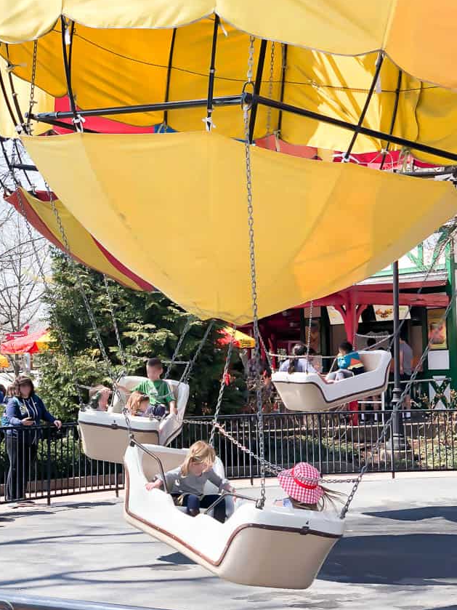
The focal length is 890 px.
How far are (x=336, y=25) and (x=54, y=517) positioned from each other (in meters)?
8.94

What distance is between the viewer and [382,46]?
670cm

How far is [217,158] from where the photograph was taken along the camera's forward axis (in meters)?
7.02

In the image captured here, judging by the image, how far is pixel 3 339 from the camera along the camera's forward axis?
3272cm

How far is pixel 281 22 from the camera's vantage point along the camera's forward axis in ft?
21.8

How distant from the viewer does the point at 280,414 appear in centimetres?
1768

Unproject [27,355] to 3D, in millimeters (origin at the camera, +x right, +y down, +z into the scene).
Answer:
(-7558, 1890, 33380)

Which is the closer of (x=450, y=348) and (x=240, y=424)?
(x=240, y=424)

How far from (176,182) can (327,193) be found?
4.12 feet

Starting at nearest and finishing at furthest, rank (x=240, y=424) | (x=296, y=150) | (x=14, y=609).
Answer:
(x=14, y=609) → (x=296, y=150) → (x=240, y=424)

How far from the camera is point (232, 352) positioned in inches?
807

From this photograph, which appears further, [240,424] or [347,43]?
[240,424]

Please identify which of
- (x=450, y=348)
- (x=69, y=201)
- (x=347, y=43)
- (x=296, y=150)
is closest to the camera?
(x=347, y=43)

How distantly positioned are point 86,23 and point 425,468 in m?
13.4

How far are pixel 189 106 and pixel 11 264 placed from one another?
81.6ft

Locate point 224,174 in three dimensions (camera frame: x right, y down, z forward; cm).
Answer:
(-3, -104, 711)

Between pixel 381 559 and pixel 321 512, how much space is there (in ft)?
10.9

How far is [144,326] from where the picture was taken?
2008 centimetres

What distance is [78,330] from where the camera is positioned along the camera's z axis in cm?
2099

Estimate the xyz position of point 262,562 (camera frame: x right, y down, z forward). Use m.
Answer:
(0.25, 1.88, 6.46)

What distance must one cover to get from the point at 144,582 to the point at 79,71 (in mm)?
6431

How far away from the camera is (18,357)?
112 ft

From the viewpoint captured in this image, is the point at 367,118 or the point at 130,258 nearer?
the point at 130,258
